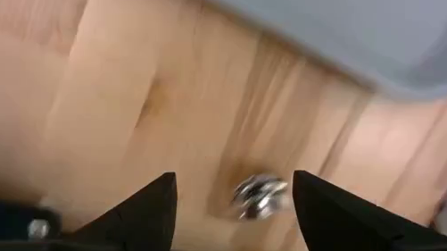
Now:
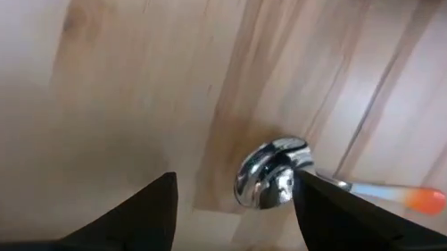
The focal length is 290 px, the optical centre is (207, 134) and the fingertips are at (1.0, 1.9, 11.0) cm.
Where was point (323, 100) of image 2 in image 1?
[294, 150]
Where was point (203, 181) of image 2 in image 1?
[212, 199]
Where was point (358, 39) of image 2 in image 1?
[317, 114]
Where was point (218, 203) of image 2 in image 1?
[220, 215]
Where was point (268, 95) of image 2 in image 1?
[256, 146]
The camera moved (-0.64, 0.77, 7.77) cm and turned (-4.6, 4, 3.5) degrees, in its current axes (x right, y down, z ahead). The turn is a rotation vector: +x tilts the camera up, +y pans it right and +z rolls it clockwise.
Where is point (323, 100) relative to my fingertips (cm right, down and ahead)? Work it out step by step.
In image 1: (294, 150)
Lens distortion: small
Without the rotation = (294, 150) rotated by (4.6, -4, -3.5) degrees = (272, 122)
Shift in x = 272 - 323 = -51 px
Pixels from centre = 272 - 207 = 65 px
Depth = (focal length * move right - pixels from centre * move ahead) / shift = (290 * (-0.64) - 65 * 7.77) / (-51) = (-185.6 - 505.05) / (-51) = -690.65 / (-51) = 13.5 cm
Right of the camera = (x - centre x) * depth / focal length = (323 - 207) * 13.5 / 290 = 5.4 cm
Down from the camera = (y - centre y) * depth / focal length = (100 - 134) * 13.5 / 290 = -1.6 cm
Offset = (right, down, depth) - fingertips = (5.4, -1.6, 13.5) - (1.0, 1.9, 11.0) = (4.4, -3.5, 2.5) cm
Between the fingers? no
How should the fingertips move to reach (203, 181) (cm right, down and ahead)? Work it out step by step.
In image 1: (212, 199)
Lens distortion: small
Without the rotation = (212, 199) rotated by (4.6, -4, -3.5) degrees = (195, 175)
Shift in x = 195 - 203 = -8 px, too small to triangulate
Depth by eye ≈ 13.2 cm
Right of the camera = (x - centre x) * depth / focal length = (203 - 207) * 13.2 / 290 = -0.2 cm
Down from the camera = (y - centre y) * depth / focal length = (181 - 134) * 13.2 / 290 = 2.1 cm
Offset = (right, down, depth) - fingertips = (-0.2, 2.1, 13.2) - (1.0, 1.9, 11.0) = (-1.2, 0.2, 2.2) cm
Between the fingers? no
